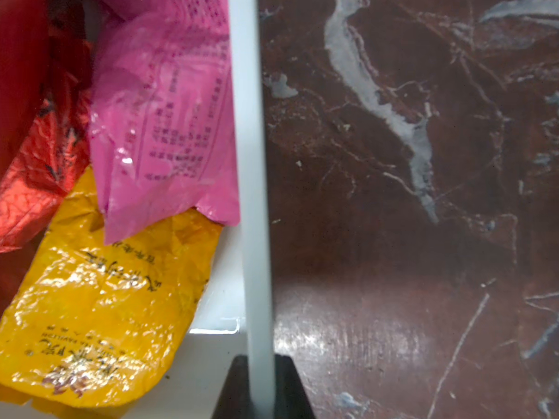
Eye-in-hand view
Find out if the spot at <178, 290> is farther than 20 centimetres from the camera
No
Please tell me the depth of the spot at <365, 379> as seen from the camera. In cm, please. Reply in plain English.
It's roughly 14 centimetres from the lens.
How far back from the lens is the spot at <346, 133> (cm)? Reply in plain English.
Approximately 13 centimetres.
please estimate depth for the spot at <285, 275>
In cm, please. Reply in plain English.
It's 14 centimetres away.
